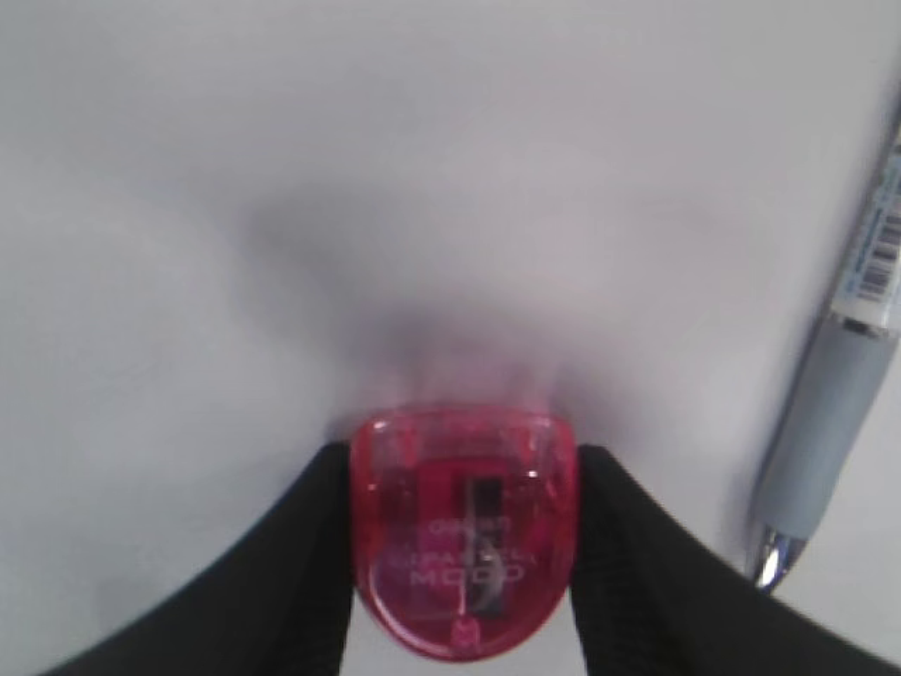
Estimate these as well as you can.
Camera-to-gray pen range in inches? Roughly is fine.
4 inches
